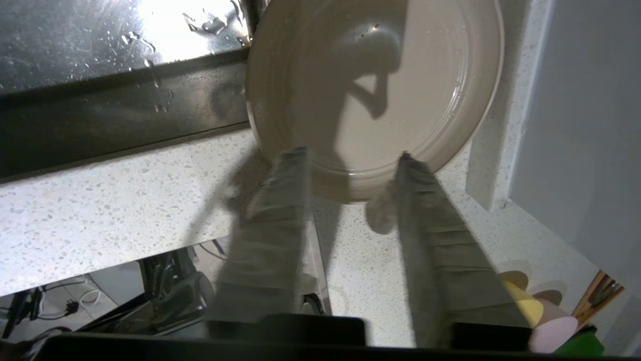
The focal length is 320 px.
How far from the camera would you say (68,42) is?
0.375 m

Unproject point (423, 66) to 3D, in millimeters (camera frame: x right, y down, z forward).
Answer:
(86, -97, 270)

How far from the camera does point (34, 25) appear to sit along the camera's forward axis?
362 millimetres

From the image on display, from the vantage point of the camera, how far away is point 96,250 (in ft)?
0.925

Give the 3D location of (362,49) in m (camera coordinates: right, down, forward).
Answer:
(0.033, -0.105, 0.255)

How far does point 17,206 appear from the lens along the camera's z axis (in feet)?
0.801

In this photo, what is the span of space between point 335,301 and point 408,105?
0.793 ft

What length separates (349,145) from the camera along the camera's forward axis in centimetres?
29.1

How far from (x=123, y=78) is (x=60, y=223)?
217mm

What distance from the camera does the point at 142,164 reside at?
25.3 centimetres

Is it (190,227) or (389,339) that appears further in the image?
(389,339)

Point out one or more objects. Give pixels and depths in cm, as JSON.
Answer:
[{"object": "plate", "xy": [373, 95], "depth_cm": 27.6}, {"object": "table", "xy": [125, 201], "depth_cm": 26.5}]

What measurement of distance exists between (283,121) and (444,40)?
0.147 metres

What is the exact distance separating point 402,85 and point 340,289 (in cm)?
23.8

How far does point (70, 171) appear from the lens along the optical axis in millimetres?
243

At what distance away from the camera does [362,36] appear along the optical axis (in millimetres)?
249
